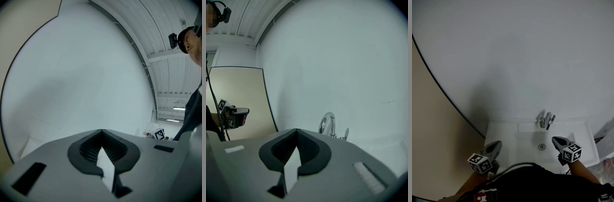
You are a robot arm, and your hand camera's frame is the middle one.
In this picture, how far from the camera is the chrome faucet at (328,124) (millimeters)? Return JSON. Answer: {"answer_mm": 389}
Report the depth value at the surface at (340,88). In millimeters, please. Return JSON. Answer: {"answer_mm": 329}
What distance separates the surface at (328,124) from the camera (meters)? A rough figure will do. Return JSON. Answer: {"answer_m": 0.39}
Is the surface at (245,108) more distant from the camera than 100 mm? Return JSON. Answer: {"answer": true}
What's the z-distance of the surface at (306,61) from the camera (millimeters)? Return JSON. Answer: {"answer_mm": 409}
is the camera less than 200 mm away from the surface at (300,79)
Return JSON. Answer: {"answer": false}
